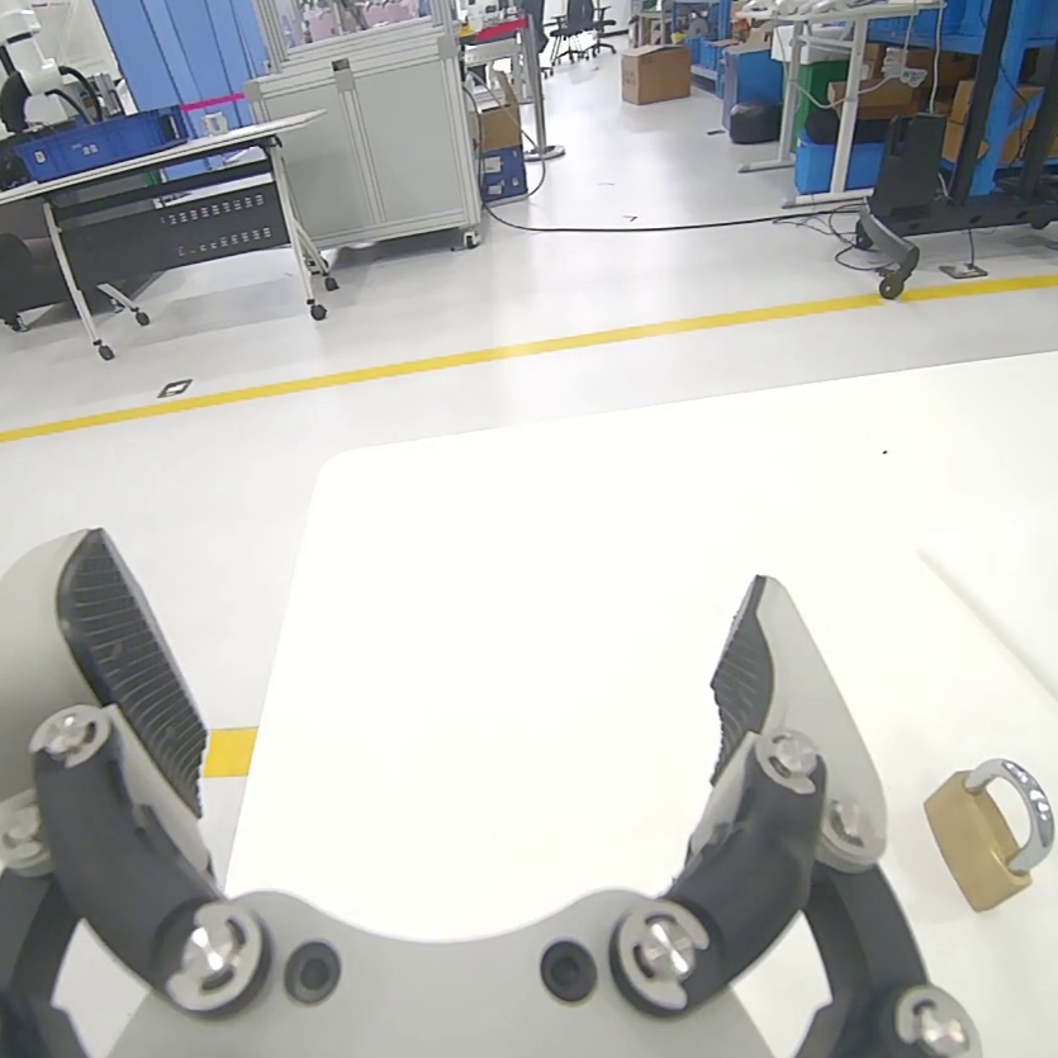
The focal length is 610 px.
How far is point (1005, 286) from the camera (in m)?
1.886
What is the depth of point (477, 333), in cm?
232.6
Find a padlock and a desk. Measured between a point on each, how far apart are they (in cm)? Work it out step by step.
Padlock: pixel (987, 841), depth ≈ 21.7 cm
Desk: pixel (620, 494), depth ≈ 41.6 cm
Gap in the image plane ≈ 17.5 cm
Depth gap = 41.6 - 21.7 = 19.9 cm
Total distance = sqrt(gap in the image plane^2 + depth gap^2) = sqrt(17.5^2 + 19.9^2) = 26.5 cm
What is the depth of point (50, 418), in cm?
245.0
